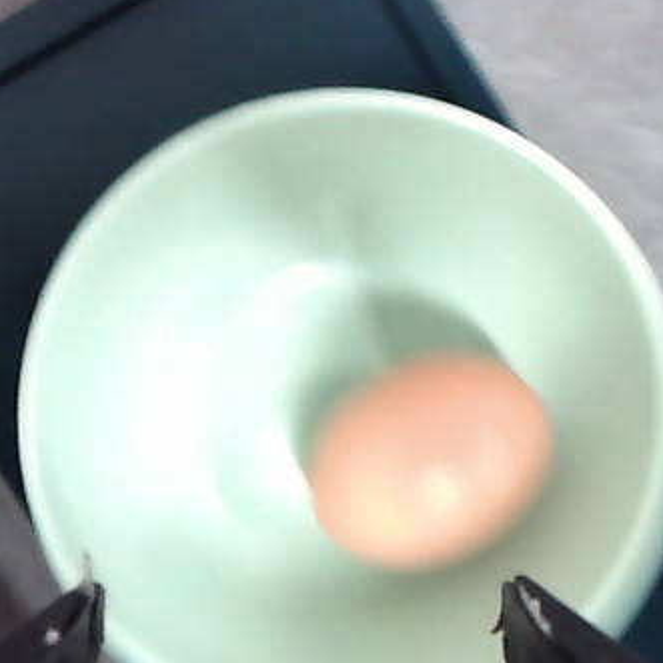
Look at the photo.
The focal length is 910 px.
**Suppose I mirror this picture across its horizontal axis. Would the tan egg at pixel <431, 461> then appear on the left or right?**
right

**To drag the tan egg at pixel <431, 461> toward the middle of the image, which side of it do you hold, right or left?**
left

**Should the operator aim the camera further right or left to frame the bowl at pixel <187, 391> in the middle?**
left

